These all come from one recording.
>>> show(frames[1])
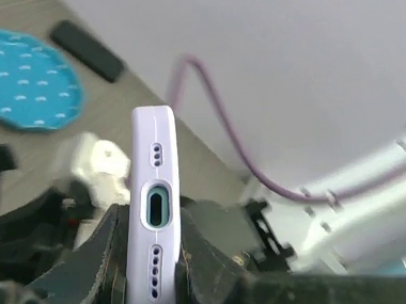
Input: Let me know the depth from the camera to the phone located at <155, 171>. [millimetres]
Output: 105
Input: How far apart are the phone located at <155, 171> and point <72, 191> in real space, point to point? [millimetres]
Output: 164
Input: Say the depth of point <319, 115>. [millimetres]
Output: 799
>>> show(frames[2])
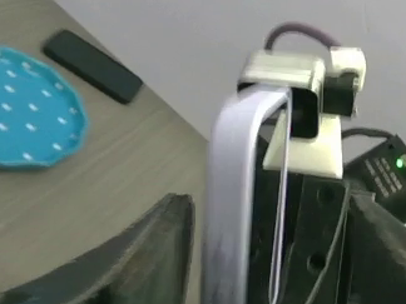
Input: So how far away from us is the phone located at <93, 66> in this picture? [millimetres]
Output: 796
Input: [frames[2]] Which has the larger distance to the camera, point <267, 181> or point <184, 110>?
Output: point <184, 110>
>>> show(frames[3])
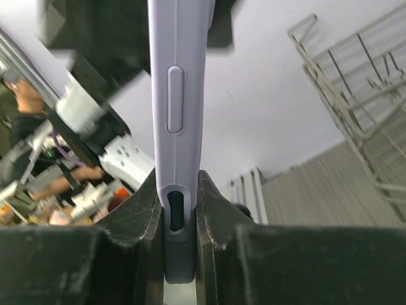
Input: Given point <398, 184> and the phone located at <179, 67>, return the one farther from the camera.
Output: point <398, 184>
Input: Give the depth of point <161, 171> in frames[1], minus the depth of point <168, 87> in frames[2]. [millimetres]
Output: -786
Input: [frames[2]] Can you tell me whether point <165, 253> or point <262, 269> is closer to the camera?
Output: point <165, 253>
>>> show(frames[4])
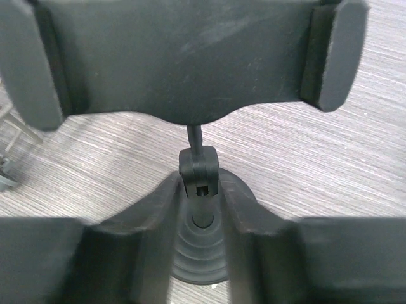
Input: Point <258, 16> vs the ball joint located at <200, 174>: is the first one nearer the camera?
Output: Yes
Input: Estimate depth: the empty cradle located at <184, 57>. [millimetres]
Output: 63
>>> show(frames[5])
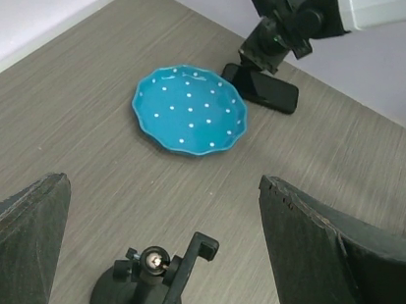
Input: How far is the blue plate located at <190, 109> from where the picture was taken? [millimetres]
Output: 669
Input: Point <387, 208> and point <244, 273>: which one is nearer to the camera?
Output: point <244, 273>
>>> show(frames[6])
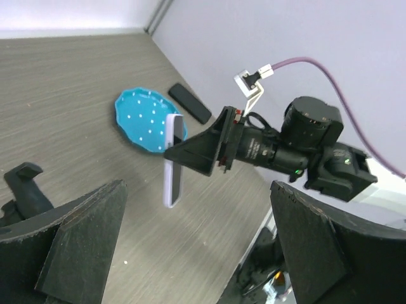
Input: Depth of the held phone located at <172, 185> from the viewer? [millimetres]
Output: 389
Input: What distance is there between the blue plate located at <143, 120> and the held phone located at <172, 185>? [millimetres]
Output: 283
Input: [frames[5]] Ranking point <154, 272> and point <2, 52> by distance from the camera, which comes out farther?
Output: point <2, 52>
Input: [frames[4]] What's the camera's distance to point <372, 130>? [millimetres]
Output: 286
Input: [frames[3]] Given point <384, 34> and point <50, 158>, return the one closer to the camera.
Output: point <384, 34>
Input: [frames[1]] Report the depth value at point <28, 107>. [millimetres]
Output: 607
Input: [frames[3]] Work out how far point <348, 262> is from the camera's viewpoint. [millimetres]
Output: 33
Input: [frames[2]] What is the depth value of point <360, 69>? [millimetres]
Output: 254
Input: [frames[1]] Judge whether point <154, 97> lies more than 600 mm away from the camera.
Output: Yes
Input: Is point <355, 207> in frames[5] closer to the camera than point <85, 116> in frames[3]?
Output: No
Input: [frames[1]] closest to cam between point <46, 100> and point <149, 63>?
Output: point <46, 100>
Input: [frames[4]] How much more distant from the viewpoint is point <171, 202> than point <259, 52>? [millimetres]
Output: 36
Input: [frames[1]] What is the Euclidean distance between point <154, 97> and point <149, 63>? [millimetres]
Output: 82
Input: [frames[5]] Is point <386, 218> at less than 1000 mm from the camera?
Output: Yes
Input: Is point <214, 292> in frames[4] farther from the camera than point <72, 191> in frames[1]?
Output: No
